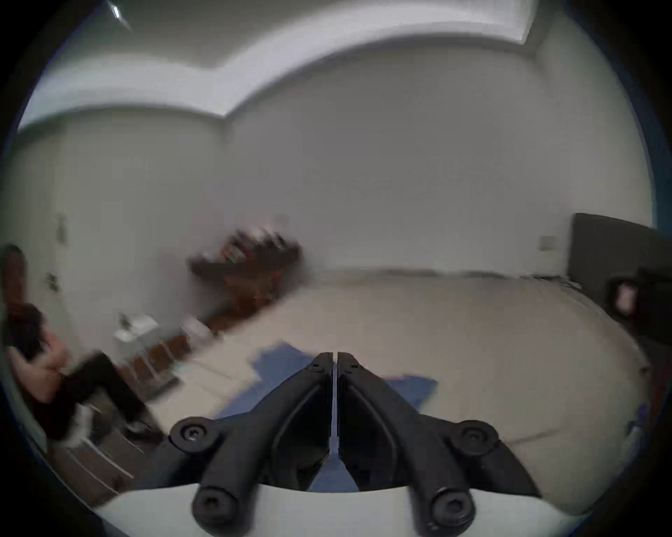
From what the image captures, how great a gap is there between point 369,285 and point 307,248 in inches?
21.04

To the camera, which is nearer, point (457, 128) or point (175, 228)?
point (457, 128)

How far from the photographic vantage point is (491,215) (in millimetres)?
1218

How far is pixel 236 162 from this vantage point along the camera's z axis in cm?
131.3

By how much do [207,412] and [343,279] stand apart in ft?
3.847

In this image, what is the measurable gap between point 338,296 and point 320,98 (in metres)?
1.461

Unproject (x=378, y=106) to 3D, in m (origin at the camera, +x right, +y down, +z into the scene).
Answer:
(0.313, -1.201, 1.129)

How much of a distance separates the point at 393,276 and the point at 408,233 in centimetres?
33.1

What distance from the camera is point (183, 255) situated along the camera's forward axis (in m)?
1.522

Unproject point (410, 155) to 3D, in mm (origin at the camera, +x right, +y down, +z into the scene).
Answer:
(529, -814, 1209)

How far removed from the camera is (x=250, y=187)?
1.360m

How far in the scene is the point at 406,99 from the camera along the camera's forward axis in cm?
108.6

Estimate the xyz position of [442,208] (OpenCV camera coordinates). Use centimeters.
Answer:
(77.4, -44.8, 128.1)

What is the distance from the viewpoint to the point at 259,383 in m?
0.524

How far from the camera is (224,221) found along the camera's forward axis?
4.736 ft

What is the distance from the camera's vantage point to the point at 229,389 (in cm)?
48.9

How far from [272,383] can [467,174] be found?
172.1cm

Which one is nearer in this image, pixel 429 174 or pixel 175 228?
pixel 429 174

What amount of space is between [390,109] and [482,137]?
30.77 inches

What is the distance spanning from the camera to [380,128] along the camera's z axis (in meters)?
1.178
